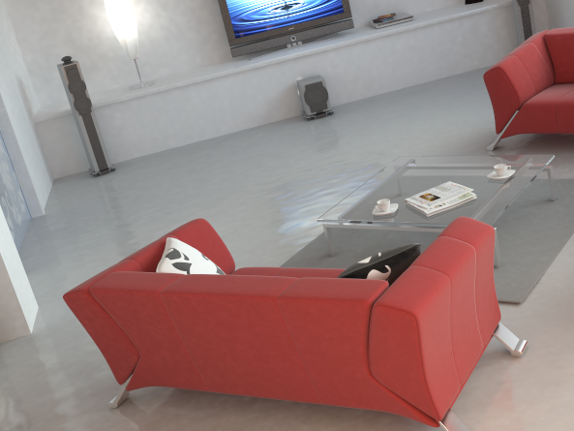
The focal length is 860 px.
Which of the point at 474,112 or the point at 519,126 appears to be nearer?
the point at 519,126

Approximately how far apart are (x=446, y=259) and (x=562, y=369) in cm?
81

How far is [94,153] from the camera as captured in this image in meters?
8.58

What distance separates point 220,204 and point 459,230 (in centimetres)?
351

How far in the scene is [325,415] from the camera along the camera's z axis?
12.7 feet

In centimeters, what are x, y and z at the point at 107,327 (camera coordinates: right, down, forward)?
(-81, 51, 404)

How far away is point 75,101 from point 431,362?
593 centimetres

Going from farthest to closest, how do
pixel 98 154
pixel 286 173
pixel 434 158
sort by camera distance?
pixel 98 154
pixel 286 173
pixel 434 158

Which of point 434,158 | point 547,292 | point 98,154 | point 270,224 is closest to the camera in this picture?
point 547,292

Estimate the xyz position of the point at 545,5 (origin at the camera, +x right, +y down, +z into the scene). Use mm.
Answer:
(2830, -2306, 9158)

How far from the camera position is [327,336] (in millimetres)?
3369

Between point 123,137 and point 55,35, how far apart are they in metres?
1.29

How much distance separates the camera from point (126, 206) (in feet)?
24.6

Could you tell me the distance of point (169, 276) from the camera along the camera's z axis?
3.85 metres

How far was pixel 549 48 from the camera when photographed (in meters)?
6.67

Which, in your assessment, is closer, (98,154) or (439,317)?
(439,317)

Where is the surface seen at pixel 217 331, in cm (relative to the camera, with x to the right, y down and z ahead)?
(-29, 49, 368)

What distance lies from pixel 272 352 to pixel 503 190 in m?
2.11

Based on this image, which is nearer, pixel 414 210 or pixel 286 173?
pixel 414 210

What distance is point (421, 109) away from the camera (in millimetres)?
8226

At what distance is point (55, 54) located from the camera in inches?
360

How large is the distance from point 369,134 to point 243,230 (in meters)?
2.09

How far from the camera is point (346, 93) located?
9120mm
